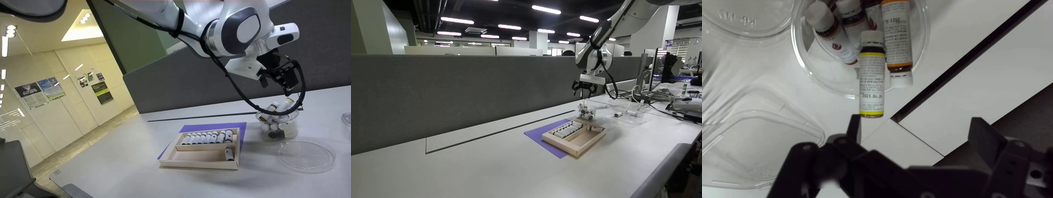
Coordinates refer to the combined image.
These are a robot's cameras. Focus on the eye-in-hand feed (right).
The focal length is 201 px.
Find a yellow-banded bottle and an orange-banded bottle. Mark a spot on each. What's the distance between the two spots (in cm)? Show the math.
Yellow-banded bottle: at (871, 82), depth ≈ 18.8 cm
Orange-banded bottle: at (897, 38), depth ≈ 18.0 cm
Gap in the image plane ≈ 4.5 cm
Depth gap = 18.8 - 18.0 = 0.8 cm
Total distance = √(gap in the image plane² + depth gap²) = √(4.5² + 0.8²) = 4.6 cm
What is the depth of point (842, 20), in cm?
20.3
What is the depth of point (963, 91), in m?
0.32
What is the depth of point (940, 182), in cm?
8.6
